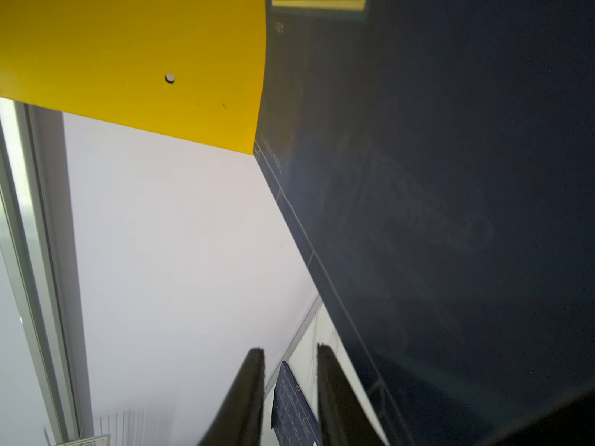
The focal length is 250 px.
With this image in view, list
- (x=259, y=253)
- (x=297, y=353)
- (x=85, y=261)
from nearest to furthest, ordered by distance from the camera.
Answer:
(x=85, y=261)
(x=259, y=253)
(x=297, y=353)

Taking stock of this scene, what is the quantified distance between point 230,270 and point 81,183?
207mm

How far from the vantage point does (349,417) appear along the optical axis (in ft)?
0.206

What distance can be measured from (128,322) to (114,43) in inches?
14.07

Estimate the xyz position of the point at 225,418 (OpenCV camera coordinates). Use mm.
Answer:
(-18, 45, 62)

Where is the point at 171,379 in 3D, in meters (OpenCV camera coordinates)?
(-0.252, 0.292, 0.499)

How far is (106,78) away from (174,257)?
224mm

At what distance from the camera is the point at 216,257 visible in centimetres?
35.2

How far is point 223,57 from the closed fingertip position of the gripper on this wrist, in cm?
17.1

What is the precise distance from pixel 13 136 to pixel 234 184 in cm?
18.2

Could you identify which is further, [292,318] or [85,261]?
[292,318]

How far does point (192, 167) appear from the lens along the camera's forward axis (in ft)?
0.874

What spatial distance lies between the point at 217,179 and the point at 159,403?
52.9 cm

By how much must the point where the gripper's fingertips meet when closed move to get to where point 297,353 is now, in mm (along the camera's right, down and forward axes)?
(4, 195, 411)

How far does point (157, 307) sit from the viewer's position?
371 millimetres

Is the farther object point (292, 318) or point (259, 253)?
point (292, 318)

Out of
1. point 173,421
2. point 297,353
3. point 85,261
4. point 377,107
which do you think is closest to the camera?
point 377,107

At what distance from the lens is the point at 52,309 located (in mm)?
278

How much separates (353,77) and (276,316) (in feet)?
1.578

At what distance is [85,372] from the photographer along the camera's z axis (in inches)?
15.74

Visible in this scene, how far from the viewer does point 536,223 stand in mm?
37

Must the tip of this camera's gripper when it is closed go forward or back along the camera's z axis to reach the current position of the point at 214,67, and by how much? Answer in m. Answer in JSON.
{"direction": "forward", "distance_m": 0.068}

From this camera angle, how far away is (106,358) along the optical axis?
1.301 ft

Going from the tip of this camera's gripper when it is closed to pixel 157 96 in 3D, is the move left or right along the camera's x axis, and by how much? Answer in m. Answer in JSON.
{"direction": "left", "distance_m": 0.090}

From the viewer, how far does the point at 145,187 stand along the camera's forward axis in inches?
10.28

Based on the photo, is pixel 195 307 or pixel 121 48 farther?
pixel 195 307

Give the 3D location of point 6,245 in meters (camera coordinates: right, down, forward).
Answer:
(-0.266, 0.019, 0.218)
